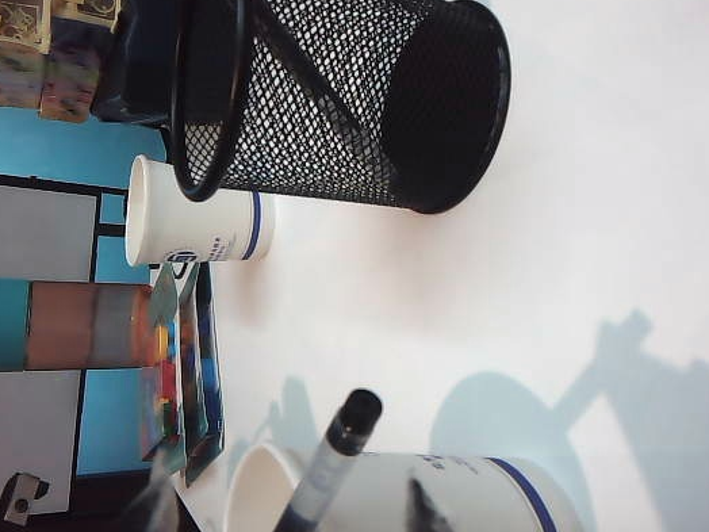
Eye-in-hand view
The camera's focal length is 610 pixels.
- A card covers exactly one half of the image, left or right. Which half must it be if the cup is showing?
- Right.
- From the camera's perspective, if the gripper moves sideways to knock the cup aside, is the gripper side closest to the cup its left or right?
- Left.
